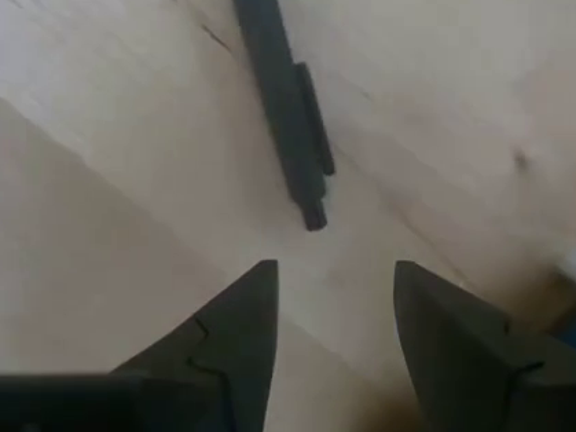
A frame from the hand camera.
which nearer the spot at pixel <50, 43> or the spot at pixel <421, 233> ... the spot at pixel <50, 43>
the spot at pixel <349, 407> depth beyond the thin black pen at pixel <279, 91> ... 4 centimeters
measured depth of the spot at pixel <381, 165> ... 12 centimeters
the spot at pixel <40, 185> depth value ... 12 centimeters
